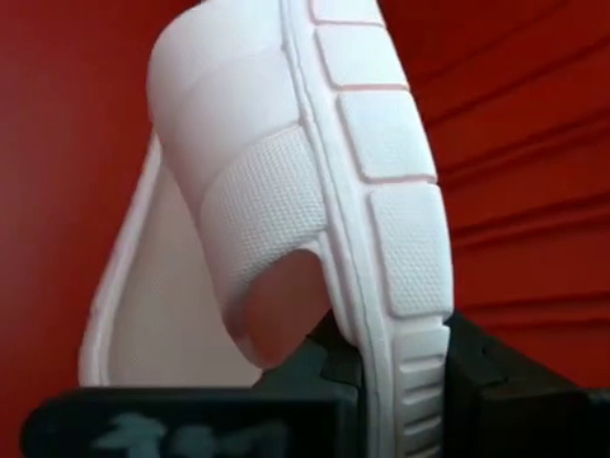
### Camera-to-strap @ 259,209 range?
83 mm.

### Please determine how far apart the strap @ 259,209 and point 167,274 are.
101 mm.

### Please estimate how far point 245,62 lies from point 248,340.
65 mm.

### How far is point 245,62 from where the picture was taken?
90 mm.

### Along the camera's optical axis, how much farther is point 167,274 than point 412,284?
98 mm.

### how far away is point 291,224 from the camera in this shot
79 mm.

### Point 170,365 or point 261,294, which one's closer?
Point 261,294.

